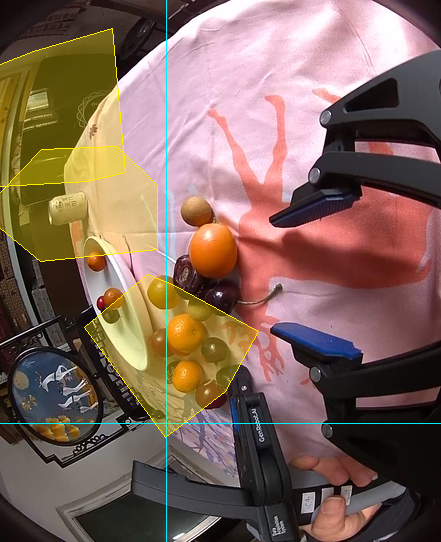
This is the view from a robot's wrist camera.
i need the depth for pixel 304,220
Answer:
10.3 centimetres
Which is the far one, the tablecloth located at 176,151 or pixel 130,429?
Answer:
pixel 130,429
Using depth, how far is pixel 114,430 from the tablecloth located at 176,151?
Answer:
170.1 centimetres
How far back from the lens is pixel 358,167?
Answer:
5.0 centimetres
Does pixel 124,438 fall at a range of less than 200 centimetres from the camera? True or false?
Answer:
true
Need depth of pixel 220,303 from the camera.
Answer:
15.6 centimetres
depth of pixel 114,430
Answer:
104.6 centimetres
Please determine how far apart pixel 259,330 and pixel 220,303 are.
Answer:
4.5 centimetres
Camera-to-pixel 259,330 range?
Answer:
17.3 centimetres
